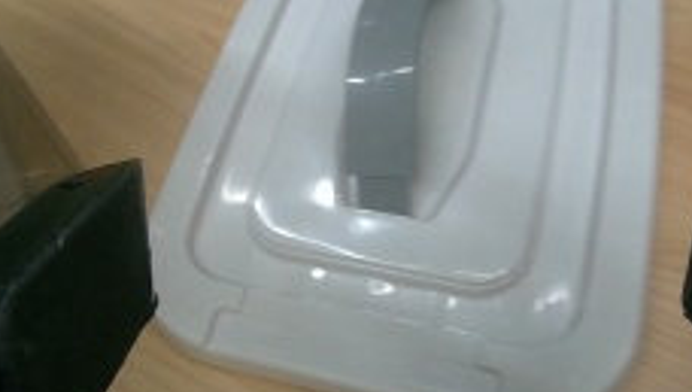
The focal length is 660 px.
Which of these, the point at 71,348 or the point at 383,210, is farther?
the point at 383,210

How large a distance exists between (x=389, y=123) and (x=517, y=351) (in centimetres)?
8.1

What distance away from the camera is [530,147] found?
0.233 metres

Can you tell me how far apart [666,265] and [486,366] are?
0.070 m

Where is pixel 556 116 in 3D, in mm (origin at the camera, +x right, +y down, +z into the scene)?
(77, -29, 237)

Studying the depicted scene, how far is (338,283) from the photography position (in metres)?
0.220

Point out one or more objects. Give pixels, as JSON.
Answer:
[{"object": "white lid", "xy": [423, 123]}]

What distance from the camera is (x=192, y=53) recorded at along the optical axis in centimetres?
28.9

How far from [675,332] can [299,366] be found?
11.7 cm

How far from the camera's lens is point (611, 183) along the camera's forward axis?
0.724 ft

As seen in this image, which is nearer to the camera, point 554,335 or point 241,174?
point 554,335

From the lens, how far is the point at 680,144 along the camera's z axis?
23.4cm

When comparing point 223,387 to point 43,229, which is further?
point 223,387

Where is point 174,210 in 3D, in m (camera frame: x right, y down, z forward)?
(-0.062, 0.005, 0.239)

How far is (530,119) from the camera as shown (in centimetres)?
23.8

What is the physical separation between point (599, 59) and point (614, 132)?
3.5cm

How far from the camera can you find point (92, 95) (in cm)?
28.5

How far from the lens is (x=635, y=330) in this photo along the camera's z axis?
0.652ft
